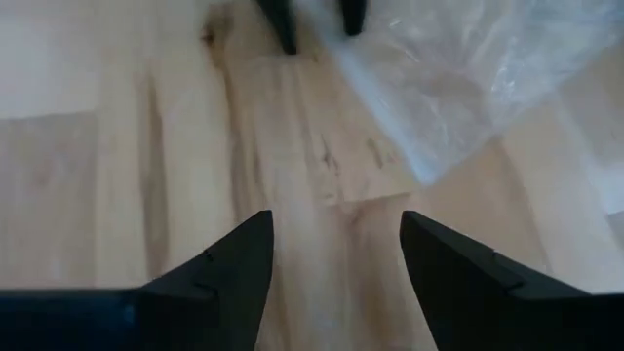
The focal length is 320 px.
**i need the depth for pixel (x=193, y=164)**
Somewhere near 0.134 meters.

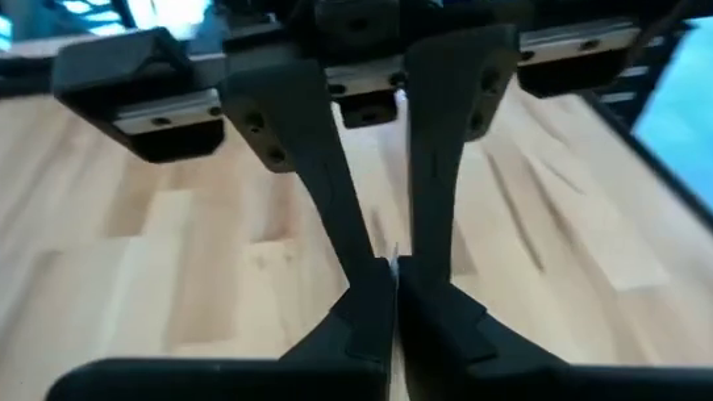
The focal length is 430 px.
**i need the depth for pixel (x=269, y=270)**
Somewhere near 0.324 meters.

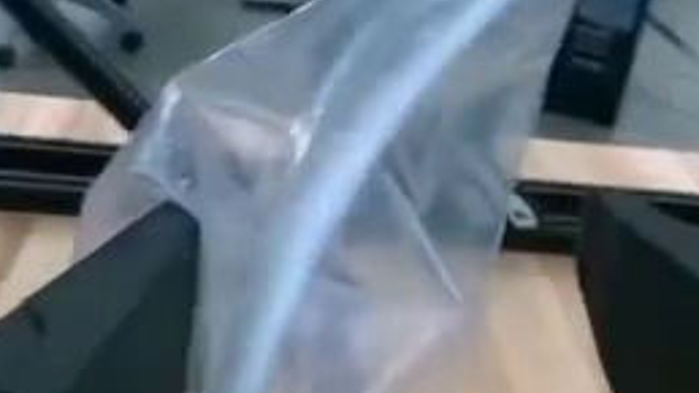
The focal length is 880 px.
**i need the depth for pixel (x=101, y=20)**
Somewhere near 2.780 meters.

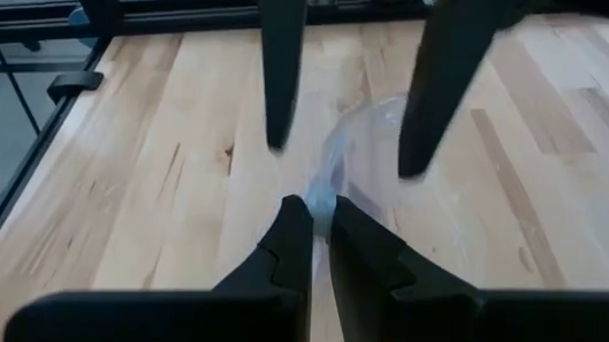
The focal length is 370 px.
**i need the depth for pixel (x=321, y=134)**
Somewhere near 0.347 meters.

